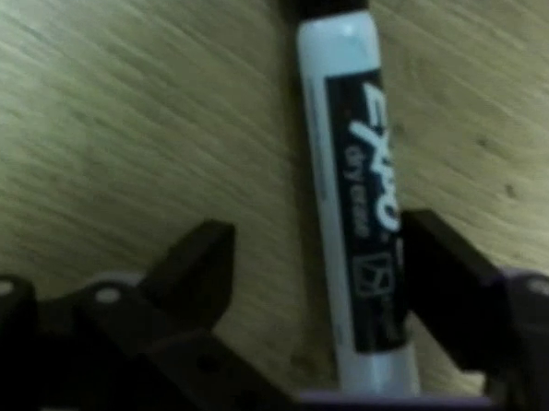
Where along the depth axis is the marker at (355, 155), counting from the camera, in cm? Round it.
16
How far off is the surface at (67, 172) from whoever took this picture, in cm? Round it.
16
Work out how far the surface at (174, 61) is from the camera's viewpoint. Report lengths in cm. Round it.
16
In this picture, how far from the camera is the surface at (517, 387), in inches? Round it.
4
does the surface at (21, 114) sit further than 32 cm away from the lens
no
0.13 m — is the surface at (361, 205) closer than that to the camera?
no
